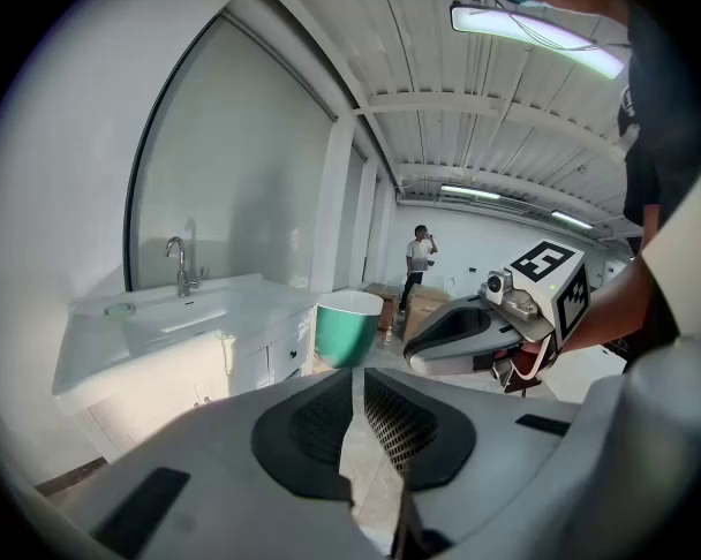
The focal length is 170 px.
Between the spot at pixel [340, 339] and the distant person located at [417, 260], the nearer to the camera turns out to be the spot at pixel [340, 339].
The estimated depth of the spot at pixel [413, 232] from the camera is 13.5 feet.
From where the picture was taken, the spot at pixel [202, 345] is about 1.1 feet away.
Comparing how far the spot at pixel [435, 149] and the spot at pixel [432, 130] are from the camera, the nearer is the spot at pixel [432, 130].
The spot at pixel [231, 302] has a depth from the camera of 2.3 feet.
